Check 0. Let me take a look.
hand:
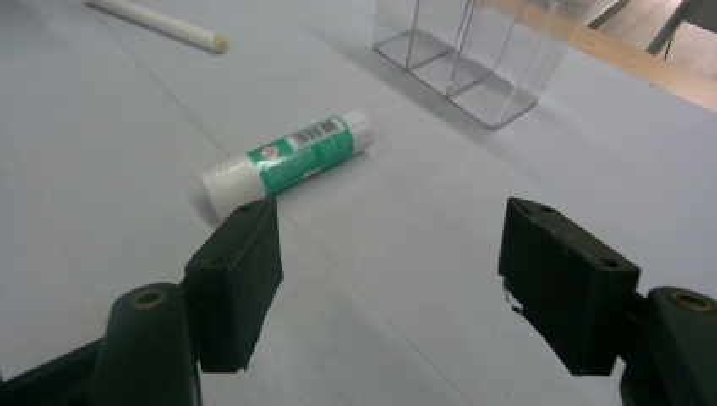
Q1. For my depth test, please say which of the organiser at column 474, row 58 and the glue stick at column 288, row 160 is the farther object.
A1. organiser

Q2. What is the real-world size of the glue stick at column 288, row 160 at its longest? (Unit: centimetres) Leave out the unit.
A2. 9.8

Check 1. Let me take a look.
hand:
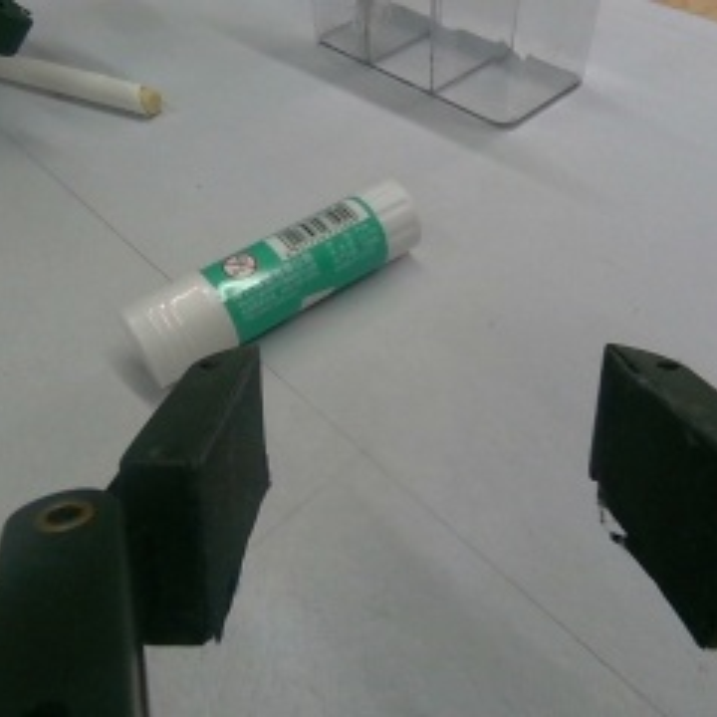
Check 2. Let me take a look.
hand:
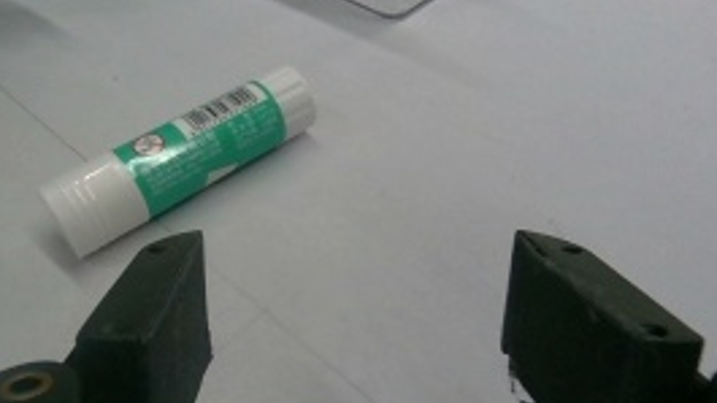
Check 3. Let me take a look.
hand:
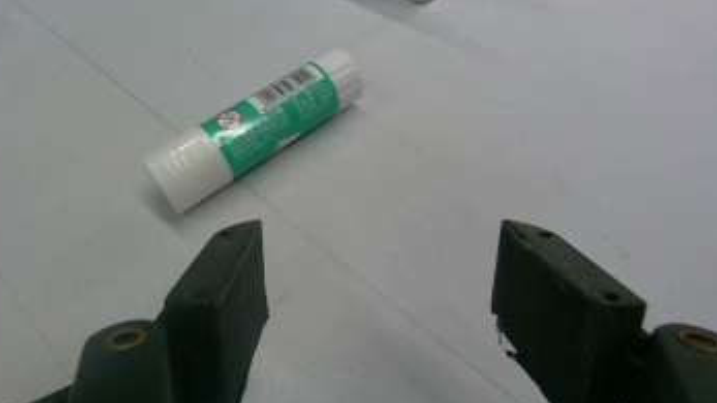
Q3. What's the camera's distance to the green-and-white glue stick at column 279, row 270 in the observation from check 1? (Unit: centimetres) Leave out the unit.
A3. 19.1

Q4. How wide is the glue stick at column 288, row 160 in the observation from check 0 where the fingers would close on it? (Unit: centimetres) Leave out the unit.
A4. 2.5

